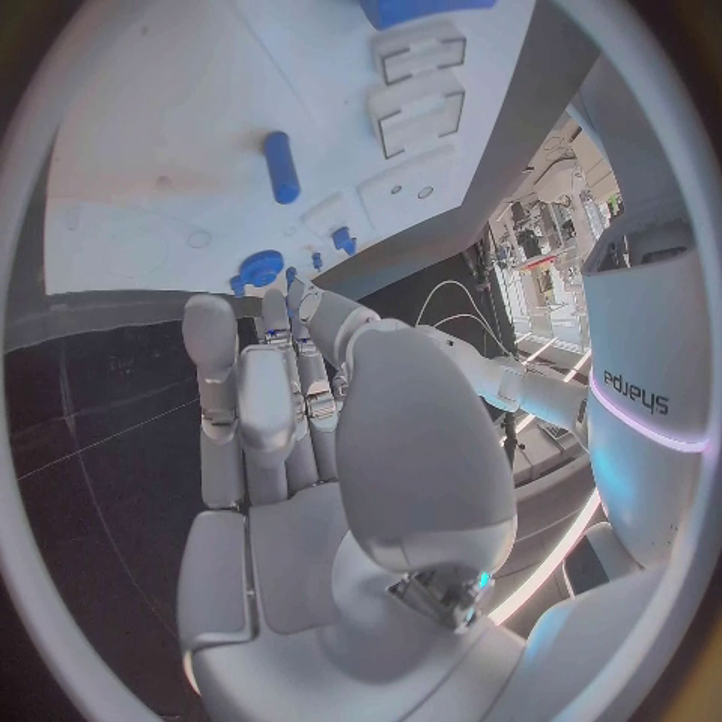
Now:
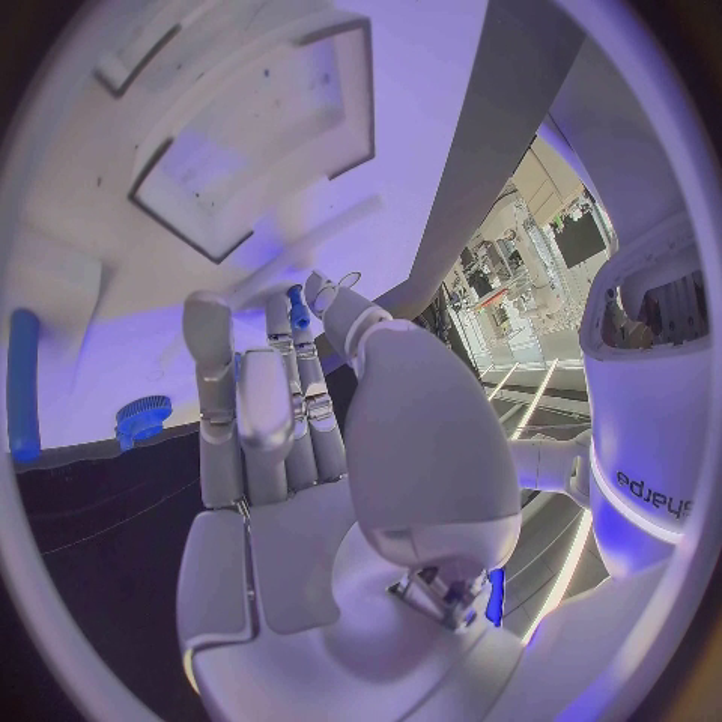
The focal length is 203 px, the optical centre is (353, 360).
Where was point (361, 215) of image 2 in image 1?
[441, 153]
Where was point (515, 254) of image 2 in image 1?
[568, 224]
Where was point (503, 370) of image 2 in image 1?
[539, 342]
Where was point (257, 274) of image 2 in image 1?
[383, 172]
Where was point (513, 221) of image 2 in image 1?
[570, 188]
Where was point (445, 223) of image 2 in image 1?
[491, 168]
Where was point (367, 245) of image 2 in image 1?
[440, 172]
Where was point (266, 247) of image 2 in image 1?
[394, 158]
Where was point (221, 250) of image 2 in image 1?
[389, 152]
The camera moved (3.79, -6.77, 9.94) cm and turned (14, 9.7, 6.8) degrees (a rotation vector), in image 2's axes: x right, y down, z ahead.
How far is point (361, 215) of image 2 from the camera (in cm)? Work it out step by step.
In image 1: (441, 153)
Lens distortion: too large to triangulate
Depth by eye ≈ 11.2 cm
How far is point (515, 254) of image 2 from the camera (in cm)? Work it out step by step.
In image 1: (568, 224)
Lens distortion: too large to triangulate
Depth by eye ≈ 239.2 cm
